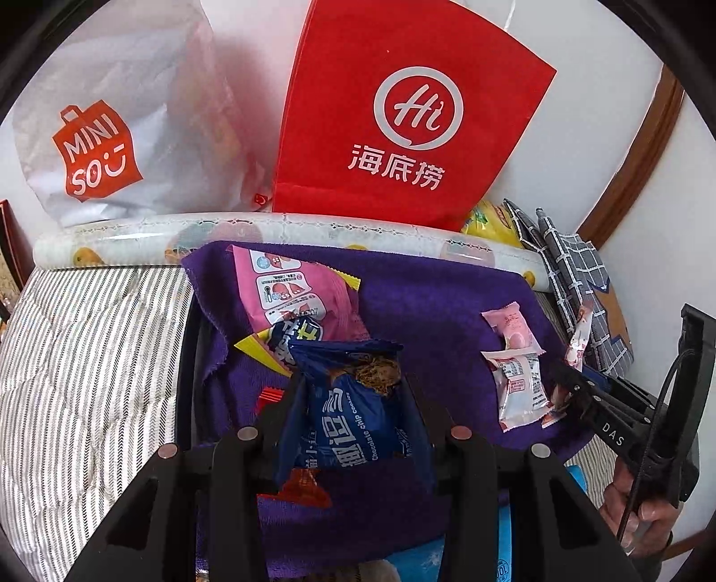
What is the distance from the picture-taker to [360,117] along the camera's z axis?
0.193 meters

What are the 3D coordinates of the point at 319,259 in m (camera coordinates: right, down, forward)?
(-0.026, -0.040, 0.209)

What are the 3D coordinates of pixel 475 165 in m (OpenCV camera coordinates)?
(0.126, -0.151, 0.236)

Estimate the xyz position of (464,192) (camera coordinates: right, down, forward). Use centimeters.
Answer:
(12.1, -12.9, 26.3)

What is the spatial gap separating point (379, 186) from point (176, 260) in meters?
0.198

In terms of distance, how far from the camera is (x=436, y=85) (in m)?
0.169

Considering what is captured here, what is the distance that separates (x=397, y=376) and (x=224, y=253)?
148 millimetres

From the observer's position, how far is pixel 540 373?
227mm

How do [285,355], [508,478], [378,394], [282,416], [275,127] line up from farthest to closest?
1. [275,127]
2. [285,355]
3. [378,394]
4. [282,416]
5. [508,478]

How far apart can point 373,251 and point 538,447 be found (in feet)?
0.631

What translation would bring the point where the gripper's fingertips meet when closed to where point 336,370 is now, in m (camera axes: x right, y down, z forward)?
(-0.007, -0.010, -0.018)

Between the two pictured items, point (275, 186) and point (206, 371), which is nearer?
point (206, 371)

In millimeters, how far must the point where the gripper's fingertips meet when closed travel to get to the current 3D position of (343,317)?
35

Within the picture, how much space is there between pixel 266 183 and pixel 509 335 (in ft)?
1.040

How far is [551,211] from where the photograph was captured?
1.446 ft

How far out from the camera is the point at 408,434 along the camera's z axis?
0.093 metres

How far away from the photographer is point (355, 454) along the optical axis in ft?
0.328

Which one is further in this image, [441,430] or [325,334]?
[325,334]

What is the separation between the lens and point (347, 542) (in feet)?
0.367

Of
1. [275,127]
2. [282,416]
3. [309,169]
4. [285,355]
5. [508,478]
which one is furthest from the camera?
[275,127]

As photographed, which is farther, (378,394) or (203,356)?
(203,356)

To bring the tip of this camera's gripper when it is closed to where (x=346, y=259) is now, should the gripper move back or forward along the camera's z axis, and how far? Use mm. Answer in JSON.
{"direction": "forward", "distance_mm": 88}

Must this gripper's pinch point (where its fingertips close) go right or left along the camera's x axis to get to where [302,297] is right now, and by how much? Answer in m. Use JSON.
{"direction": "left", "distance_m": 0.026}

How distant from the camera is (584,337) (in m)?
0.174

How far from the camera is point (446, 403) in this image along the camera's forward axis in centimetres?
18.9

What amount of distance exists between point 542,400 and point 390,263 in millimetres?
187

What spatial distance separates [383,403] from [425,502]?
93 mm
